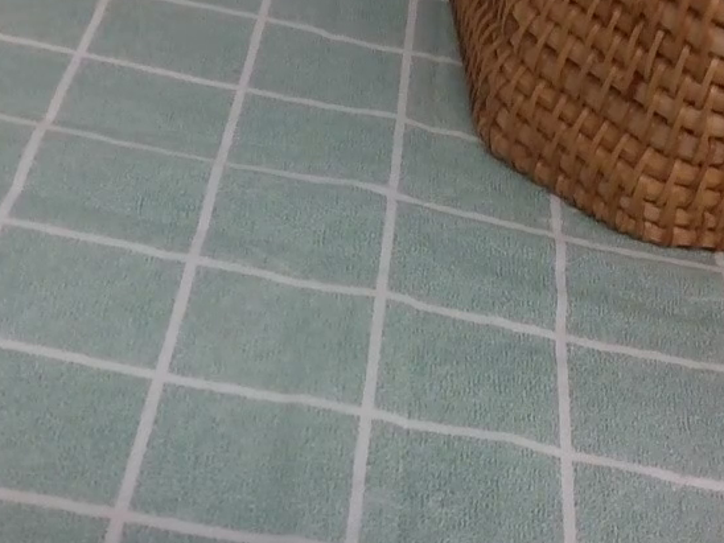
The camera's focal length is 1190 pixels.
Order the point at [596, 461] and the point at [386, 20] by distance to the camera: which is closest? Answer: the point at [596, 461]
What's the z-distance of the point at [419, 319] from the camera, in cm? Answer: around 29.1 cm
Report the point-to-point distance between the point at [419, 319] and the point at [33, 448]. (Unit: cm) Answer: around 10.0 cm
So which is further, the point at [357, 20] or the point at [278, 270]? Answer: the point at [357, 20]
